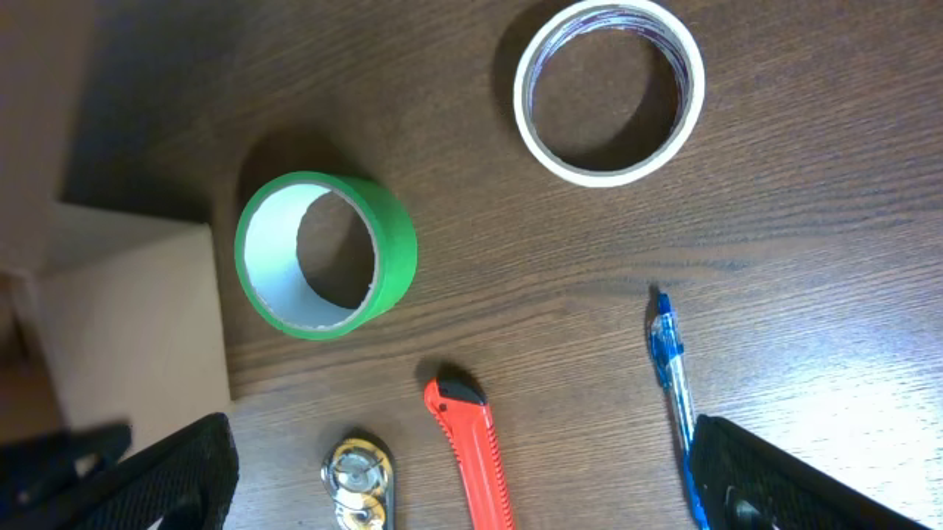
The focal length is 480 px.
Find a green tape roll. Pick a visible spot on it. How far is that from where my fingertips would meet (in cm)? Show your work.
Where the fingertips would meet: pixel (466, 439), depth ≈ 9.5 cm
Green tape roll: pixel (286, 301), depth ≈ 27.8 cm
Forward = object depth − fingertip depth = 27.8 − 9.5 = 18.3 cm
Right of the fingertips ≈ -10.5 cm
Down from the fingertips ≈ -1.3 cm
Distance = √(forward² + right² + down²) = √(18.3² + (-10.5)² + (-1.3)²) = 21.1 cm
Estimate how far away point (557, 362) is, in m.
0.28
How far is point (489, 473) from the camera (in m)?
0.28
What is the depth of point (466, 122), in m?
0.27
